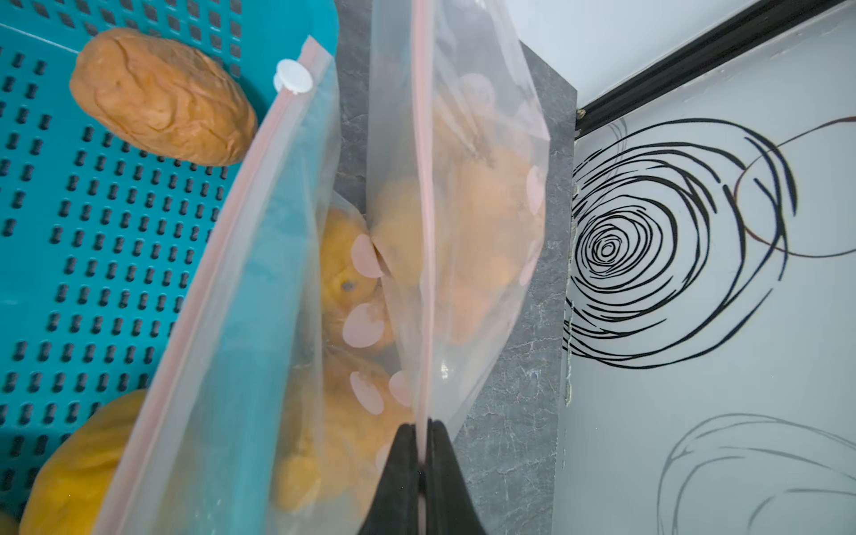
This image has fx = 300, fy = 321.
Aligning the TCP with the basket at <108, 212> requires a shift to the left.
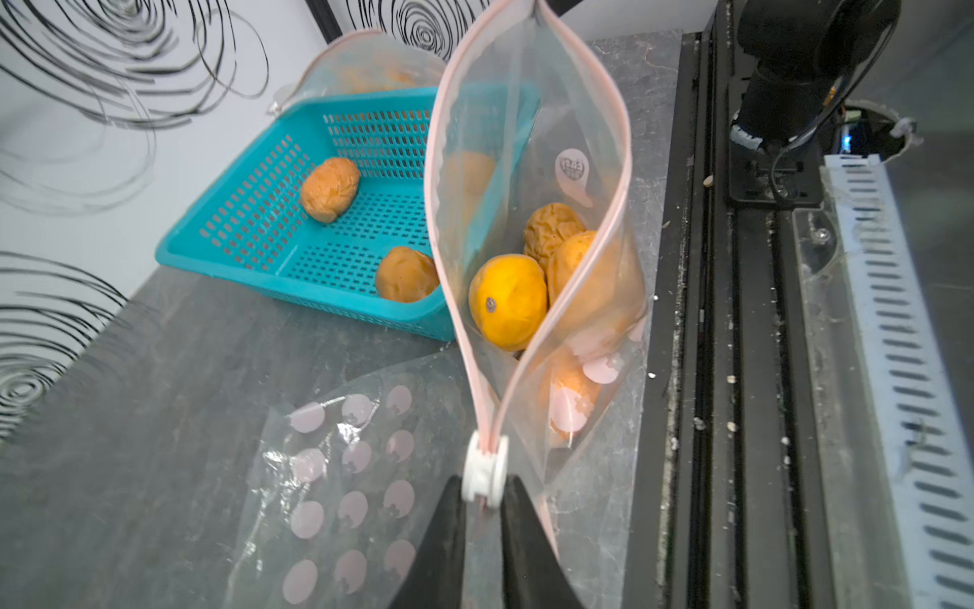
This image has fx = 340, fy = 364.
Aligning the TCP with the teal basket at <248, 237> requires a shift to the left.
